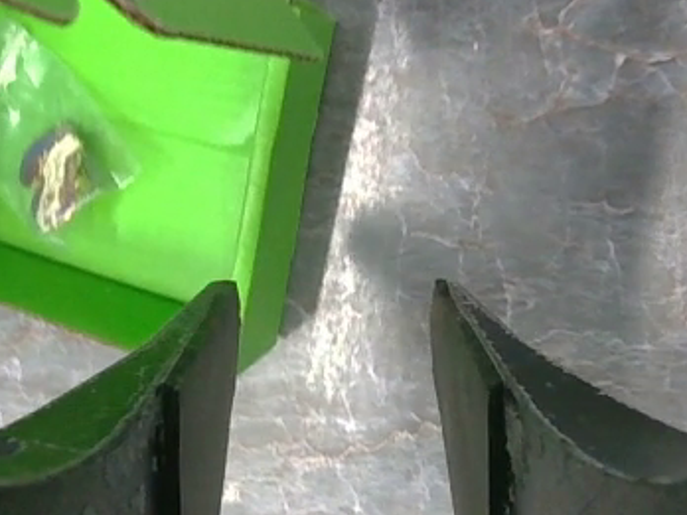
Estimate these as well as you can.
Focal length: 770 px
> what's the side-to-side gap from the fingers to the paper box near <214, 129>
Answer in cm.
Roughly 2.9 cm to the left for the paper box near <214, 129>.
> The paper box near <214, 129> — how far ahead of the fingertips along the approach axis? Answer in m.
0.054 m ahead.
